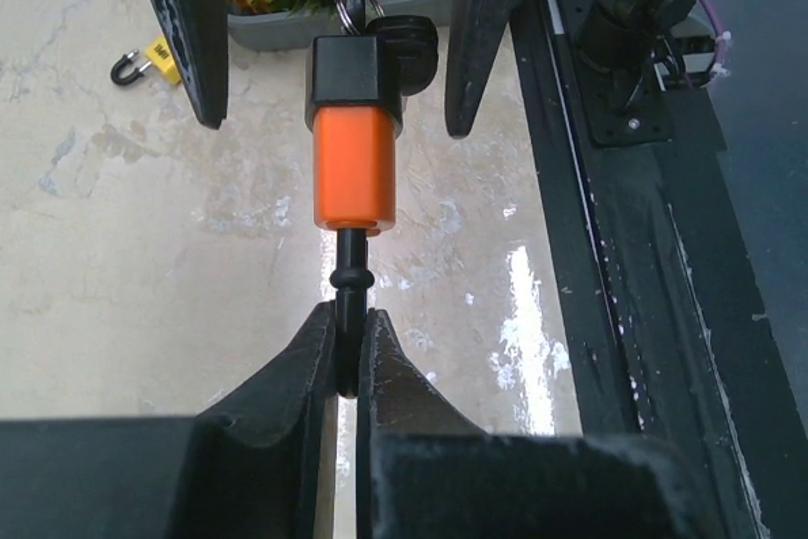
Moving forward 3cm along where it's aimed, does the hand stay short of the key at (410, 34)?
Yes.

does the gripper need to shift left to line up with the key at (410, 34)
No.

